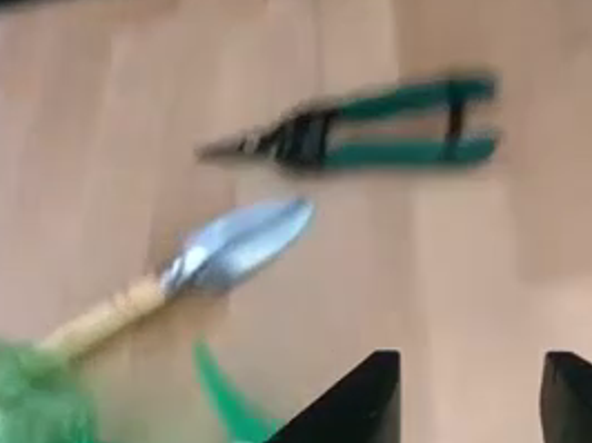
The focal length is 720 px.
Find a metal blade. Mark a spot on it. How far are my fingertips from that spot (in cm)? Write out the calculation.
Where the fingertips would meet: at (469, 383), depth ≈ 11.0 cm
Metal blade: at (245, 237), depth ≈ 35.8 cm
Forward = object depth - fingertip depth = 35.8 - 11.0 = 24.8 cm
Right of the fingertips ≈ -8.8 cm
Down from the fingertips ≈ -2.9 cm
Straight-line distance = √(forward² + right² + down²) = √(24.8² + (-8.8)² + (-2.9)²) = 26.5 cm
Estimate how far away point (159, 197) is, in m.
0.394
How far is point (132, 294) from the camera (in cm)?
34.9
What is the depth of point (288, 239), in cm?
35.8
